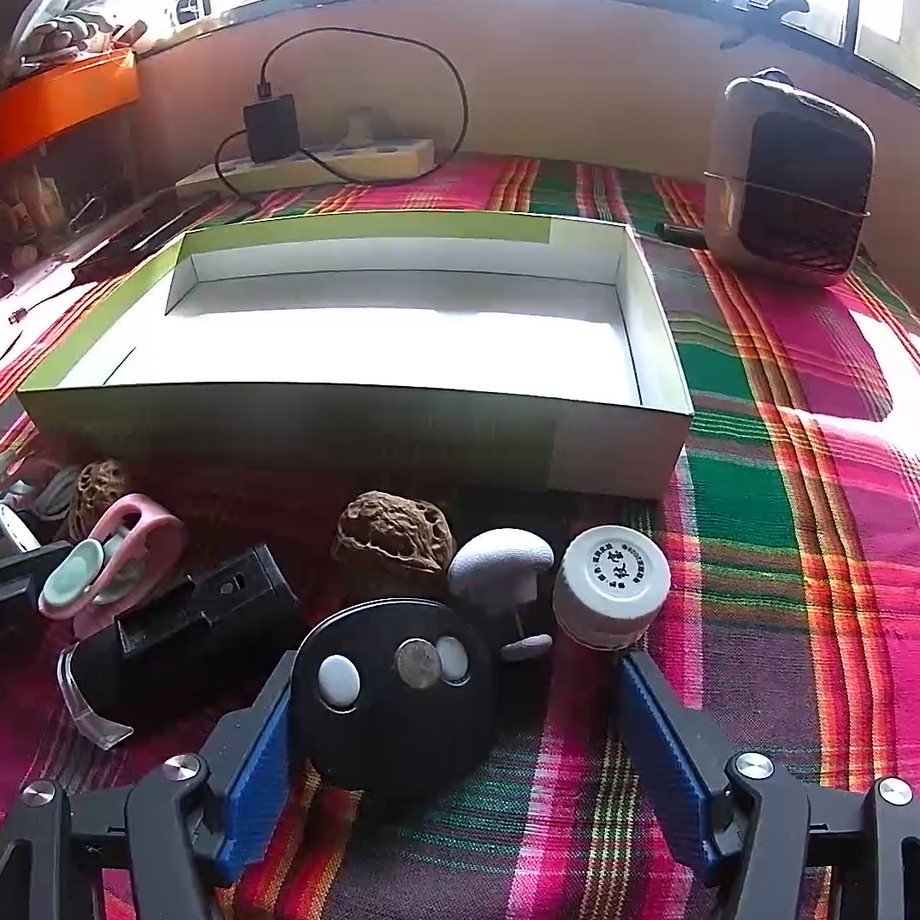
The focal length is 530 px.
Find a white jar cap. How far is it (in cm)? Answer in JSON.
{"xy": [611, 575], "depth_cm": 12.0}
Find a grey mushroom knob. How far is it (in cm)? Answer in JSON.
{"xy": [500, 562], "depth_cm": 11.8}
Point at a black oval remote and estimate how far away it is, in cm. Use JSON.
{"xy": [393, 695], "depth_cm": 10.3}
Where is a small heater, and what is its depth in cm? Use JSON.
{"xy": [791, 186], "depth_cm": 21.5}
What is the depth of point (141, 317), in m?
0.218
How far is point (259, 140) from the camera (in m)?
0.373
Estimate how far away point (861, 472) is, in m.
0.165
